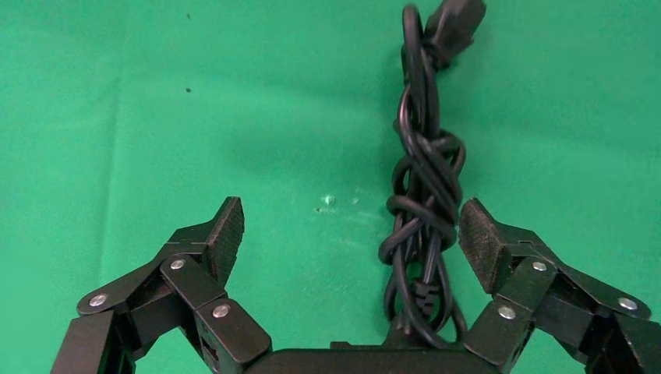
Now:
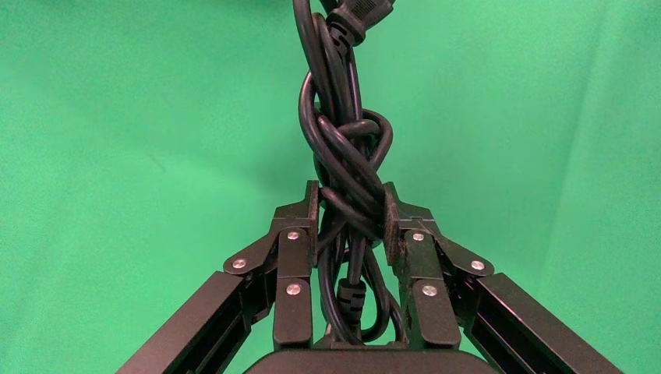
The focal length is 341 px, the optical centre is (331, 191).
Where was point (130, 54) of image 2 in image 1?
out of view
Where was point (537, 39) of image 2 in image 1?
out of view
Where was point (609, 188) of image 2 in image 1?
out of view
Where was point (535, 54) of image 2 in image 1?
out of view
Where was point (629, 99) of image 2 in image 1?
out of view
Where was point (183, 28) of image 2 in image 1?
out of view
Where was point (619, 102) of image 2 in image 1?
out of view
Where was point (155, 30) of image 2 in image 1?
out of view
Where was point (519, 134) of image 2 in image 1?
out of view
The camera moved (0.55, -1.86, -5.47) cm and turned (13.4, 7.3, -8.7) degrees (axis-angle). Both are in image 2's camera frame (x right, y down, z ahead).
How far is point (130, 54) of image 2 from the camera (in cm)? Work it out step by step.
In image 1: out of view, so can't triangulate
Depth: about 29.0 cm
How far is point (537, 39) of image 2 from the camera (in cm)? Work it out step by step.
In image 1: out of view, so can't triangulate
Depth: about 32.5 cm
